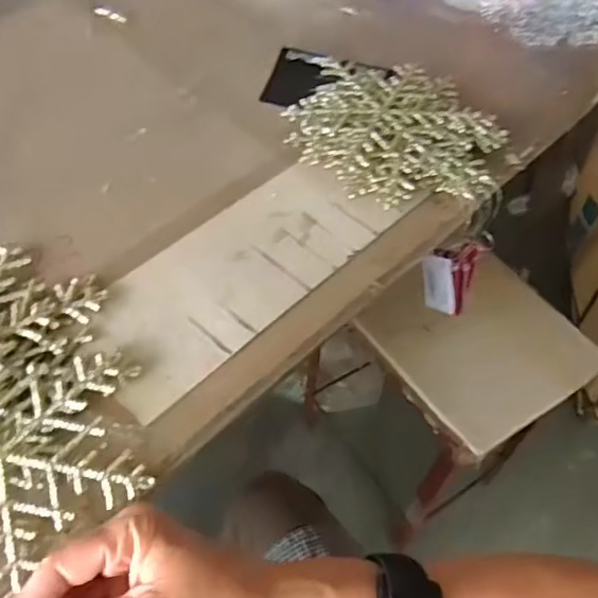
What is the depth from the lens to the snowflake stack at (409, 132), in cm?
61.6
